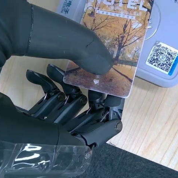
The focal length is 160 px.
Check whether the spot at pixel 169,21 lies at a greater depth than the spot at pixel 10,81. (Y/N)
N
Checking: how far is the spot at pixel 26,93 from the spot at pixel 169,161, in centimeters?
18.0
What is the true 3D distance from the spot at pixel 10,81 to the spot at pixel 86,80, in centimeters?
10.7
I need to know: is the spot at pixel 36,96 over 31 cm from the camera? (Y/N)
N
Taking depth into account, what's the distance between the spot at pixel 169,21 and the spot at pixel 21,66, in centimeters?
15.7
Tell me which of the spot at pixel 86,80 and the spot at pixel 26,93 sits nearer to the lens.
spot at pixel 86,80
